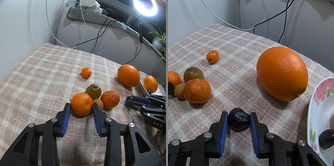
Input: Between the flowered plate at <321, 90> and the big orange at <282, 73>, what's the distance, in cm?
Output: 6.7
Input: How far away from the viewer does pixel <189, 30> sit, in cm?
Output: 28.5
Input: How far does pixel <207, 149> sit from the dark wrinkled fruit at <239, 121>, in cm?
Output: 5.3
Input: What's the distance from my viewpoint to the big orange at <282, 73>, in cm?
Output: 11.2
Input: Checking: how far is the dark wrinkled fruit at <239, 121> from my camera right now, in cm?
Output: 11.0
